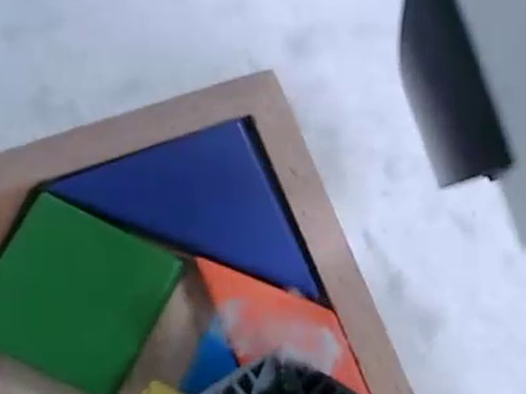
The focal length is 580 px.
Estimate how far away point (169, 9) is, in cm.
13.7
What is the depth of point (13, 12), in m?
0.132
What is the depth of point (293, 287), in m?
0.128
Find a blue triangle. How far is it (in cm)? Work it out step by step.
Position in the image: (192, 197)
Opposite edges: (185, 250), (235, 118)
Size in the image = sqrt((235 - 185)^2 + (250 - 118)^2) = 141 px
True size ≈ 3.1 cm
Distance from the camera = focal length * true size / size in the image = 580 * 3.1 / 141 = 12.8 cm
